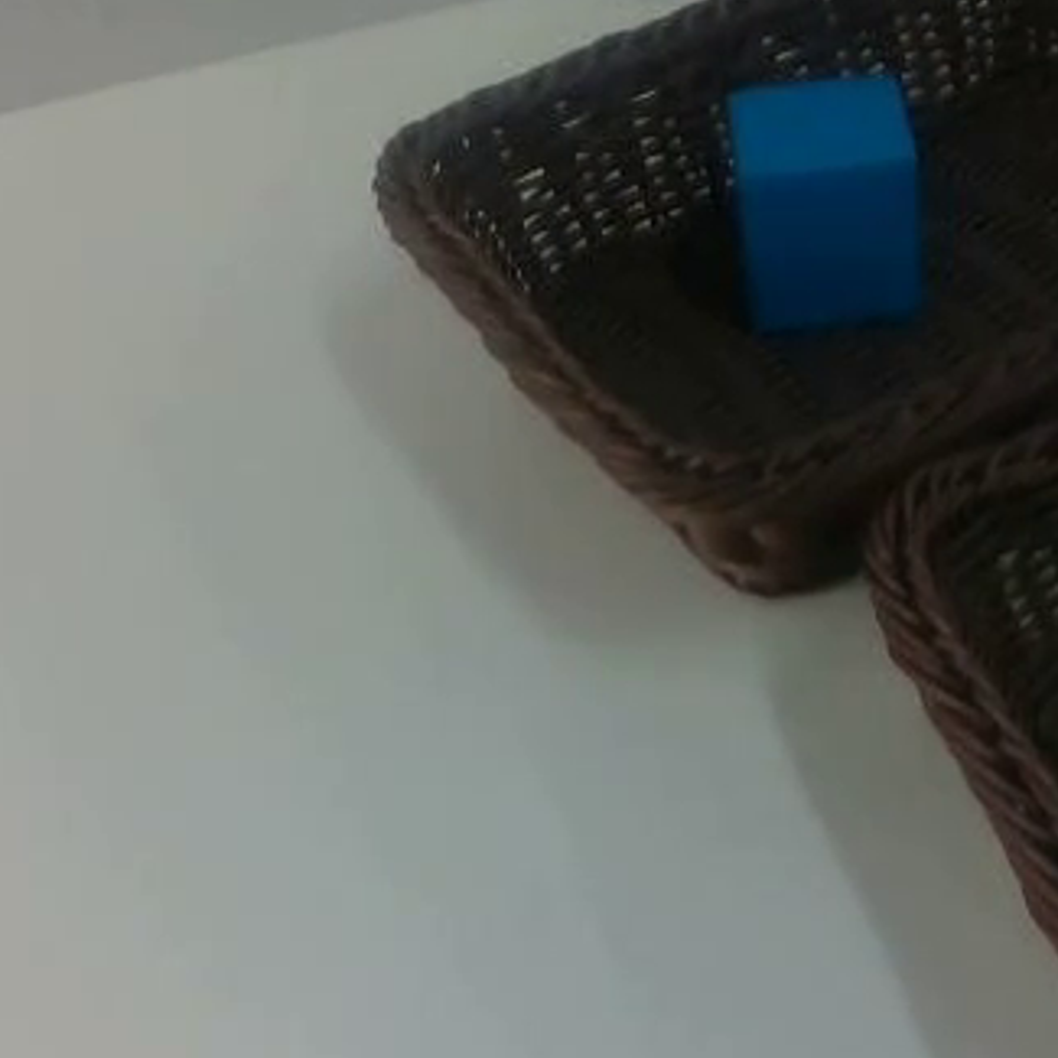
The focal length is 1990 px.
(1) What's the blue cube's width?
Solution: 51 millimeters
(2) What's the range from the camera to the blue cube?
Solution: 548 millimeters
